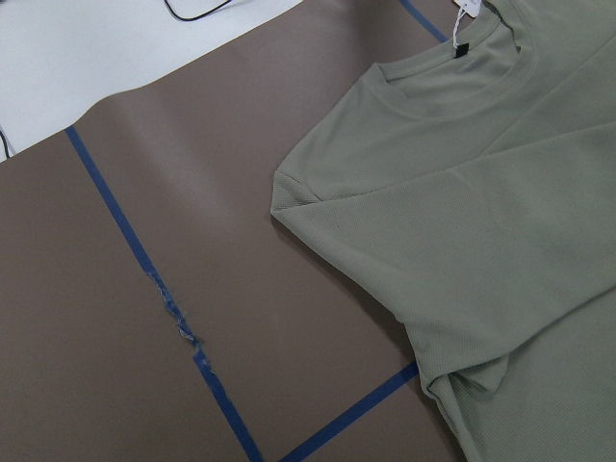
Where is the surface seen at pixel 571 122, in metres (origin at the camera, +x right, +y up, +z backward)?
(0.267, 0.113, -0.453)

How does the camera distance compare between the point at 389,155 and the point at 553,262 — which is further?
the point at 389,155

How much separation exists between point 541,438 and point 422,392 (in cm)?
9.5

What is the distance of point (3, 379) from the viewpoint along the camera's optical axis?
0.379 meters

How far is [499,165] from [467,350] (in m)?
0.185

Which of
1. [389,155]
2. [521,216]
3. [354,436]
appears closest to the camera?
[354,436]

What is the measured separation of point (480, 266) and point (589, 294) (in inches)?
3.68

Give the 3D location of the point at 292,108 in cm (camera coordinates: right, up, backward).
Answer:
(-1.7, 13.3, -47.5)

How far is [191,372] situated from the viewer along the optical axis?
0.375 metres

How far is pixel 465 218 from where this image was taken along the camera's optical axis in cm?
41.7

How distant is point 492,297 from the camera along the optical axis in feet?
1.268

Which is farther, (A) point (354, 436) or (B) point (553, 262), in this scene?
(B) point (553, 262)

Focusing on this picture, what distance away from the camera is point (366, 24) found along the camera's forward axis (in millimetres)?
515

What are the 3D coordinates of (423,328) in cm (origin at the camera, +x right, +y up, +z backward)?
(9.7, -8.0, -37.5)

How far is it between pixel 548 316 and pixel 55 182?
48.0 centimetres

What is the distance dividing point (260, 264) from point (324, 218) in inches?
2.90

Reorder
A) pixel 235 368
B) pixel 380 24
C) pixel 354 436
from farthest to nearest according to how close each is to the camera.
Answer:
pixel 380 24, pixel 235 368, pixel 354 436

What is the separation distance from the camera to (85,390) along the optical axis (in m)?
0.373

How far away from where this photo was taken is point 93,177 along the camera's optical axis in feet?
1.480

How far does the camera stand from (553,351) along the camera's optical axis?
0.369 meters

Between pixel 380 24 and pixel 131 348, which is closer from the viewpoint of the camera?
pixel 131 348

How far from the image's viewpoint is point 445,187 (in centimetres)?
43.0

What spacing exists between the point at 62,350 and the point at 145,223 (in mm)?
132
